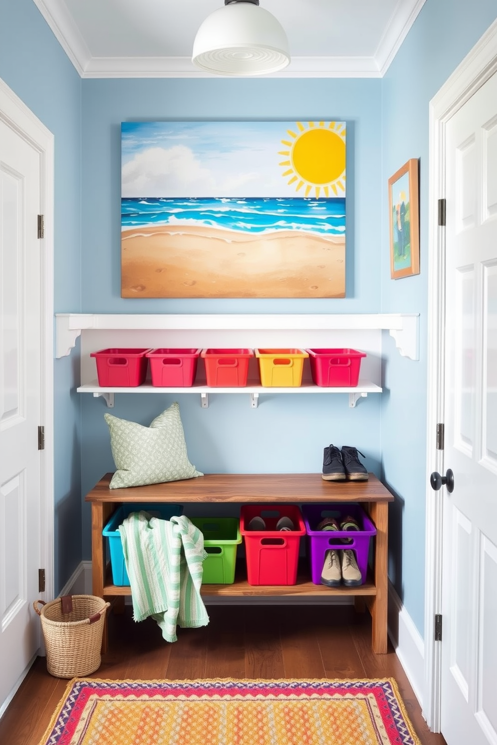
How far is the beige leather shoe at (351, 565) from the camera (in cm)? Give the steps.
Opposite edges: (349, 549), (352, 586)
True size across the line of sight ≈ 15.7 cm
Size in pixels = √((352 − 349)² + (586 − 549)²) = 37 px
Focal length ≈ 640 px
Distance from the camera = focal length × true size / size in pixels = 640 × 15.7 / 37 = 271.6 cm
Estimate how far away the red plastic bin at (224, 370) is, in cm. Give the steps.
Opposite edges: (201, 356), (253, 356)
True size across the line of sight ≈ 23.8 cm
Size in pixels = 253 − 201 = 52 px
Distance from the camera = focal length × true size / size in pixels = 640 × 23.8 / 52 = 292.9 cm
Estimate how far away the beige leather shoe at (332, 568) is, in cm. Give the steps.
Opposite edges: (331, 549), (331, 586)
True size across the line of sight ≈ 15.8 cm
Size in pixels = 586 − 549 = 37 px
Distance from the camera = focal length × true size / size in pixels = 640 × 15.8 / 37 = 273.3 cm
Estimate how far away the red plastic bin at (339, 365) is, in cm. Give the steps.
Opposite edges: (309, 356), (366, 356)
True size across the line of sight ≈ 26.3 cm
Size in pixels = 366 − 309 = 57 px
Distance from the camera = focal length × true size / size in pixels = 640 × 26.3 / 57 = 295.3 cm
